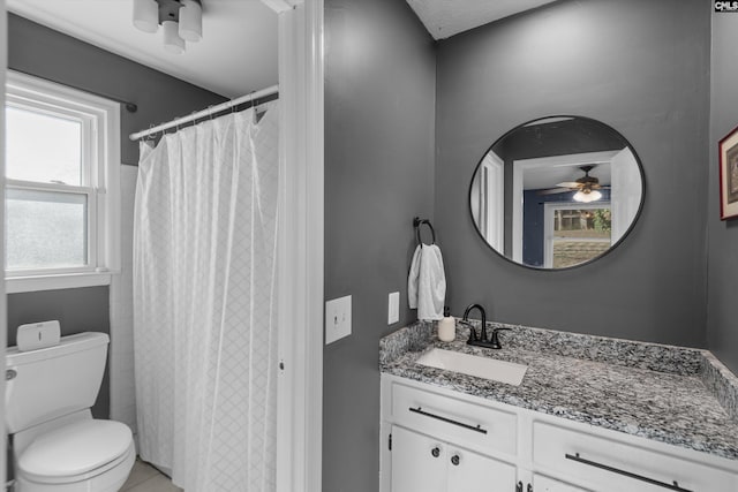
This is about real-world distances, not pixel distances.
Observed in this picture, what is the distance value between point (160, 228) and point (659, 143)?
2.48m

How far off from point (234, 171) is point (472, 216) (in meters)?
1.15

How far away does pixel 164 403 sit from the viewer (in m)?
2.01

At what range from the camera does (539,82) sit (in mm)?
1577

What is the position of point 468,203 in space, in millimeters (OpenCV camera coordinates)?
(499, -214, 1751)

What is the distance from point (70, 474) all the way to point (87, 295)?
0.99 metres

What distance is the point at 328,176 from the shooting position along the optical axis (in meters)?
1.13

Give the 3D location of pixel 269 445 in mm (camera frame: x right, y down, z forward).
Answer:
(-420, 840, 1473)

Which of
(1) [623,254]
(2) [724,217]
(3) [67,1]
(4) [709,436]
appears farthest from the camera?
(3) [67,1]

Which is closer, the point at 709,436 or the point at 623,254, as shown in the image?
the point at 709,436

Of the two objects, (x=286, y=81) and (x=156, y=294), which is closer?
(x=286, y=81)

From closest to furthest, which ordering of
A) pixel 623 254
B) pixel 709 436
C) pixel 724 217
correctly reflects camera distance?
pixel 709 436
pixel 724 217
pixel 623 254

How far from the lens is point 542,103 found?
1.58 metres

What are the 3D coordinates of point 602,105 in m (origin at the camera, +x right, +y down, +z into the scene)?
(0.98, -0.59, 1.46)

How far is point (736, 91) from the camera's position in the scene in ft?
3.56

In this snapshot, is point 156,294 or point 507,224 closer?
point 507,224

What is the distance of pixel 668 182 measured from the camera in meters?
1.36

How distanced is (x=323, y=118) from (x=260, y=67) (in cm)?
161

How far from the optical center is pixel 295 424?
1064 mm

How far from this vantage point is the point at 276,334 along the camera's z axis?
1444 millimetres

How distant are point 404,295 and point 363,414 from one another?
1.72 feet

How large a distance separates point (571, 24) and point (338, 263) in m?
1.45

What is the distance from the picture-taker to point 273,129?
58.3 inches
